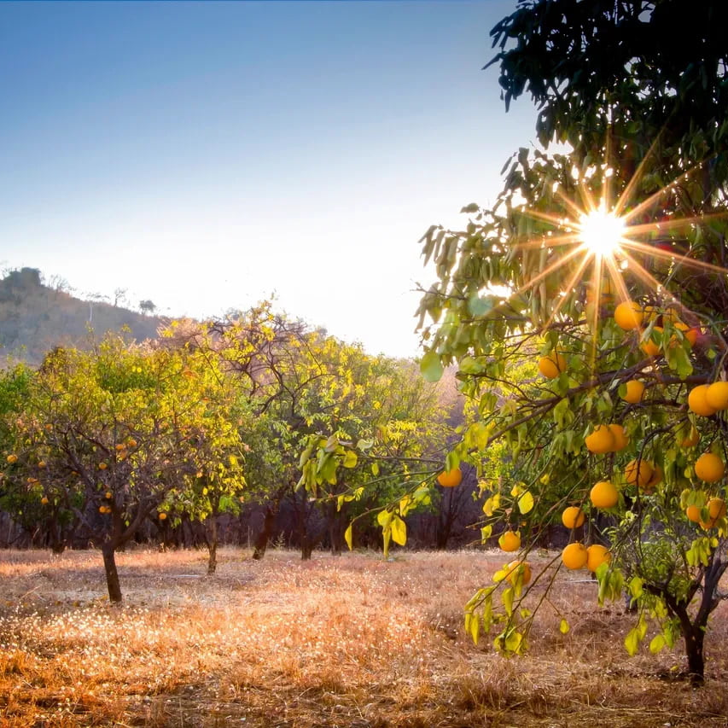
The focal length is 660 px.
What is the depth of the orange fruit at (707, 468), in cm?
223.0
